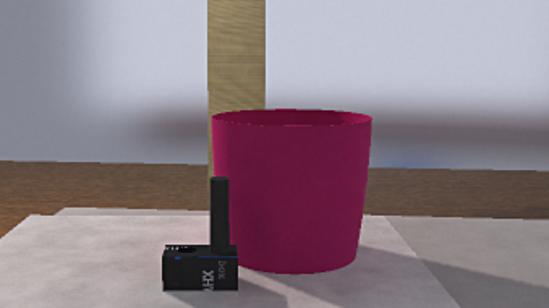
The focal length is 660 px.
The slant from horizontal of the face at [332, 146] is 88 deg.
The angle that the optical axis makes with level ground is 9 deg.
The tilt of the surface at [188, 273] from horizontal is 90 deg.
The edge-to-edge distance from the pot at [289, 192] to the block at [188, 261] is 2 centimetres.
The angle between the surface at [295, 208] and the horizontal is 85 deg.
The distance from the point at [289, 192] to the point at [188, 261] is 12 centimetres.
